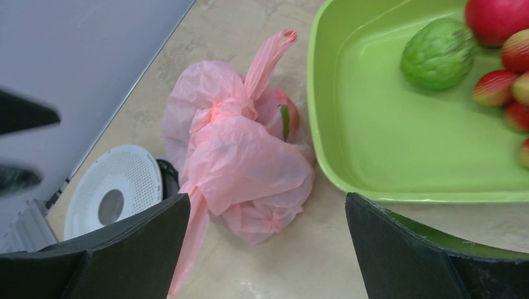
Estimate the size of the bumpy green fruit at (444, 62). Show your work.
Real size ≈ 7.0 cm
Edges: (418, 30), (459, 81)
Size in the image = sqrt((459 - 418)^2 + (81 - 30)^2) = 65 px
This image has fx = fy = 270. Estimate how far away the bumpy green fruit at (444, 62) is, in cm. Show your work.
Depth = focal length * real size / size in the image = 270 * 7.0 / 65 = 29.1 cm
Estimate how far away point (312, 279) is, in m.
0.316
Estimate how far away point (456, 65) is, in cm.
27.3
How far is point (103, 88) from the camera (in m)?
0.605
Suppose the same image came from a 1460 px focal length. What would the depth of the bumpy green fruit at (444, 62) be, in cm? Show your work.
Depth = focal length * real size / size in the image = 1460 * 7.0 / 65 = 157.2 cm
